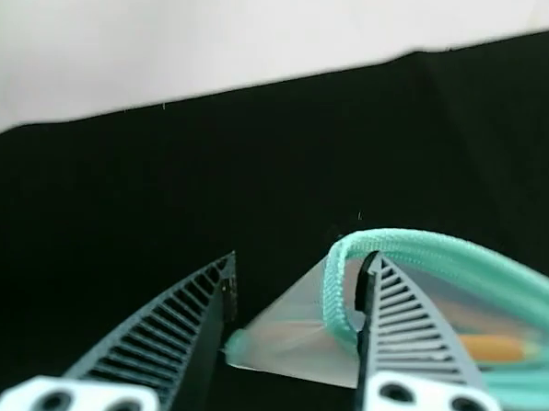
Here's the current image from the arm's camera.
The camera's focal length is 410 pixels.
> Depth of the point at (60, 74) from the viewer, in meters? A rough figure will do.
Approximately 0.38 m
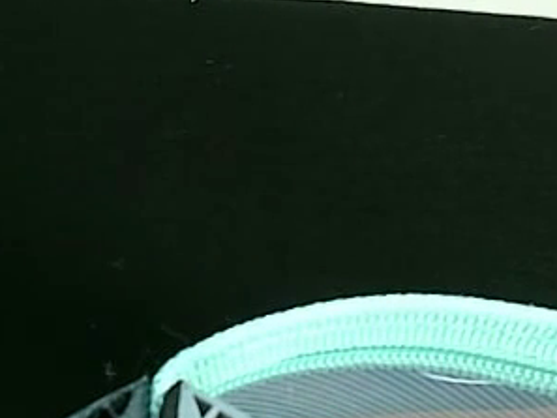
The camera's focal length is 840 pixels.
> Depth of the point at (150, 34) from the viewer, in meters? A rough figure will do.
Approximately 0.32 m
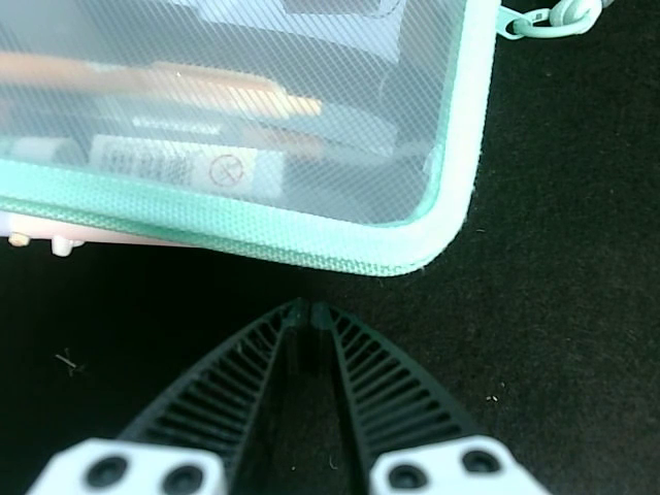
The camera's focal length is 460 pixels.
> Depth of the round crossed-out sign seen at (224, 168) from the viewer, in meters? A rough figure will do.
Approximately 0.15 m
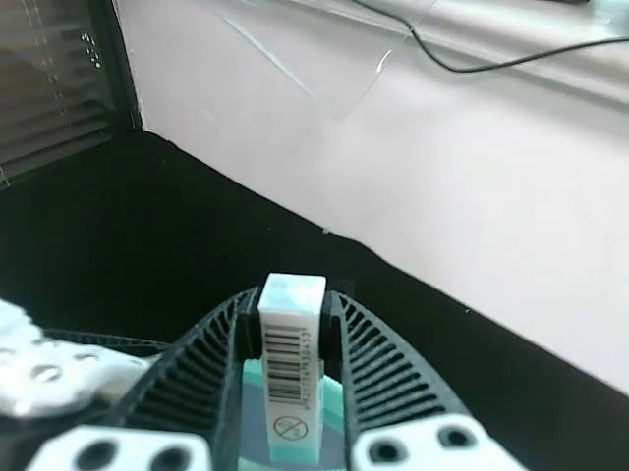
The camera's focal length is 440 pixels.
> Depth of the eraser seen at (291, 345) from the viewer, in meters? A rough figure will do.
Approximately 0.13 m
